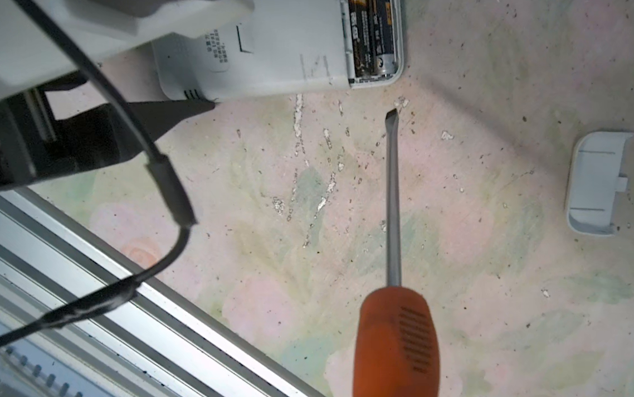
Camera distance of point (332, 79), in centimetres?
Roughly 21cm from the viewpoint.
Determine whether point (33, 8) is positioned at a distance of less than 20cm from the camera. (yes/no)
Yes
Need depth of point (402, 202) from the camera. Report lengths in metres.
Maybe 0.23m.
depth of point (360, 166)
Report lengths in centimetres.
23cm from the camera.
